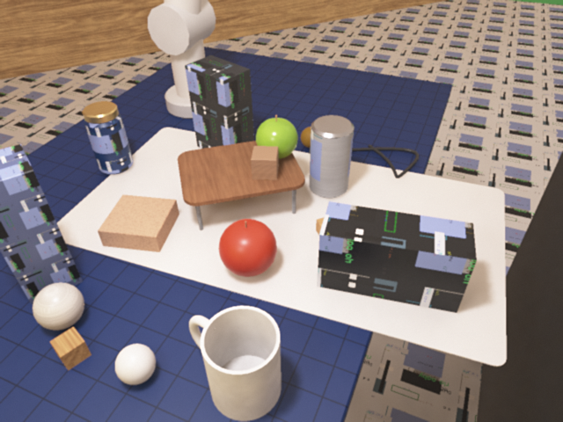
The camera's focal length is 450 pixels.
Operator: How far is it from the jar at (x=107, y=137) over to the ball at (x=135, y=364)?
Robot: about 42.2 centimeters
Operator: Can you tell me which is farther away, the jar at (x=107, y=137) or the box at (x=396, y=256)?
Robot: the jar
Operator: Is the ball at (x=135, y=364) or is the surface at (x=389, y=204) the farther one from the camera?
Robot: the surface at (x=389, y=204)
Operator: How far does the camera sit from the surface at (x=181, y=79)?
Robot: about 94.2 centimeters
